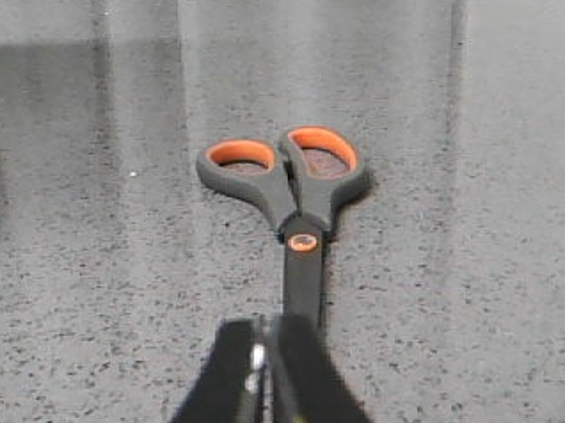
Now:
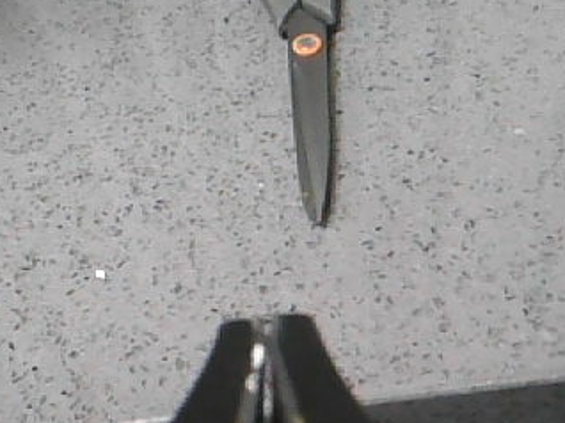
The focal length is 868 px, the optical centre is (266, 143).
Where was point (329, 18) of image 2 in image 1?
[326, 227]
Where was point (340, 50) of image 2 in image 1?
[334, 256]
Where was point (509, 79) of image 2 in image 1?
[498, 291]
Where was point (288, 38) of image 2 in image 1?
[285, 238]
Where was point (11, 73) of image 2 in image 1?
[11, 248]
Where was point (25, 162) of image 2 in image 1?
[8, 319]
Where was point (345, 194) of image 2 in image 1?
hidden
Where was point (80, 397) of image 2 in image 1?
out of view
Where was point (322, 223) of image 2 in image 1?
hidden
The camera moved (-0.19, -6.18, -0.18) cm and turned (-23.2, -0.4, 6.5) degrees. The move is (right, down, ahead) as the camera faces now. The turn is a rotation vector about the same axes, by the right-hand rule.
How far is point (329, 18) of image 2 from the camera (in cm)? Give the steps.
Same point in image 1: (326, 227)
Lens distortion: small
With the camera's turn undone = (326, 227) rotated by (23.2, 0.4, -6.5) degrees = (324, -141)
Disparity in y = -141 − 18 = -159 px
Pixels from centre = -141 − 143 = -284 px
Depth = (focal length × move down − pixels from centre × move ahead) ÷ disparity = (868 × (-6.18) − (-284) × (-0.18)) ÷ (-159) = (-5364.24 − 51.12) ÷ (-159) = -5415.36 ÷ (-159) = 34.1 cm
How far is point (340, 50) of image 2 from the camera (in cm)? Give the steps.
Same point in image 1: (334, 256)
Lens distortion: small
With the camera's turn undone = (334, 256) rotated by (23.2, 0.4, -6.5) degrees = (335, -111)
Disparity in y = -111 − 50 = -161 px
Pixels from centre = -111 − 143 = -254 px
Depth = (focal length × move down − pixels from centre × move ahead) ÷ disparity = (868 × (-6.18) − (-254) × (-0.18)) ÷ (-161) = (-5364.24 − 45.72) ÷ (-161) = -5409.96 ÷ (-161) = 33.6 cm
